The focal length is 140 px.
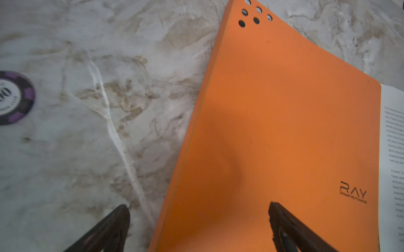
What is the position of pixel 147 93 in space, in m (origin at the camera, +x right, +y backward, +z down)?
(-0.048, -0.131, -0.034)

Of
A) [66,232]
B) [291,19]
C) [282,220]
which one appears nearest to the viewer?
[282,220]

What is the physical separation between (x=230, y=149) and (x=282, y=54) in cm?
12.3

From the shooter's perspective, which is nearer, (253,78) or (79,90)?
(79,90)

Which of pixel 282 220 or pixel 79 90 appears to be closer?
pixel 282 220

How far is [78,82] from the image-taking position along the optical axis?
0.120m

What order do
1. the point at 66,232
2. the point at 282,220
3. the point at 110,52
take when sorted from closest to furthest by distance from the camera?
1. the point at 282,220
2. the point at 66,232
3. the point at 110,52

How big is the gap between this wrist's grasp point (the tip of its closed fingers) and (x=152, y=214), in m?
0.044

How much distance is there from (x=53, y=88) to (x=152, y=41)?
0.300 ft

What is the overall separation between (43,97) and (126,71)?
0.066m

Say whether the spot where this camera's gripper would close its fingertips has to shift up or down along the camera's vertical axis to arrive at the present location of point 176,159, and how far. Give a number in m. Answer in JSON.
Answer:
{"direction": "up", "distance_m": 0.028}

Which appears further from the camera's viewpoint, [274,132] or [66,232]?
[274,132]

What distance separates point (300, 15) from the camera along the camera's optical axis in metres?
0.194

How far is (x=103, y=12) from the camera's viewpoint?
13.5 centimetres

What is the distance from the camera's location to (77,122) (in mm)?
115

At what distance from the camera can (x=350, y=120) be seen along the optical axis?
0.175 metres

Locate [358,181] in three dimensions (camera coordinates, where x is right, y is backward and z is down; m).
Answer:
(0.185, -0.163, 0.053)

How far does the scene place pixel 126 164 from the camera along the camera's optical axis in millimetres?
117

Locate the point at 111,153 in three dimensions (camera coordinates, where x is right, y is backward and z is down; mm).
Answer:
(-72, -116, 16)

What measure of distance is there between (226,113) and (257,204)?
0.266 ft

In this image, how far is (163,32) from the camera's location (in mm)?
145

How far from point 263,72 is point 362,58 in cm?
18.6

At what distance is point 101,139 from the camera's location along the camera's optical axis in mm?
116

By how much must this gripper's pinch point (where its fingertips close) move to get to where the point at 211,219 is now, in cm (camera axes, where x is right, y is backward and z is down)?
(1.1, -2.0, 1.5)

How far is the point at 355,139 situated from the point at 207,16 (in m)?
0.224

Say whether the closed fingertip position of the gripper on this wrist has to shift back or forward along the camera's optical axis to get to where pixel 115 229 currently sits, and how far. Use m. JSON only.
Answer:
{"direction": "back", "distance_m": 0.017}

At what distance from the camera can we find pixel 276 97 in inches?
5.88
